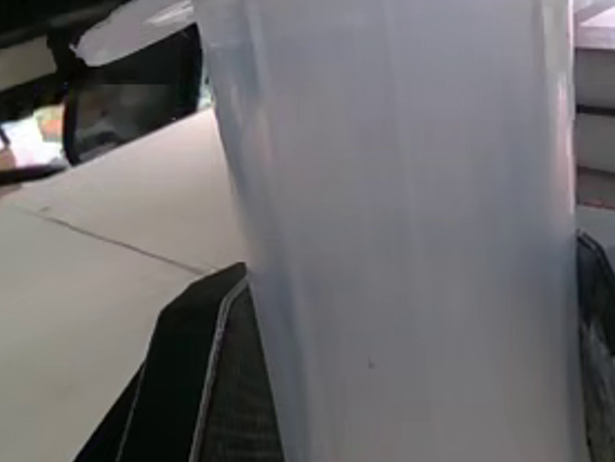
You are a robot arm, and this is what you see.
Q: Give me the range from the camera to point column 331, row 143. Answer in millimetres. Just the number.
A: 80
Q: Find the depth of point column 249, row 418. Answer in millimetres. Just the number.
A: 84
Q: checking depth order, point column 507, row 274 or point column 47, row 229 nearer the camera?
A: point column 507, row 274
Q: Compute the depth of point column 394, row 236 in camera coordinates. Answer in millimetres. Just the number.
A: 81
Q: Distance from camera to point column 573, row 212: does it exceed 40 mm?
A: yes
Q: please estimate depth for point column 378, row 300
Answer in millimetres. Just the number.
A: 83
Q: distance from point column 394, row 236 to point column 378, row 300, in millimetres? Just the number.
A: 6
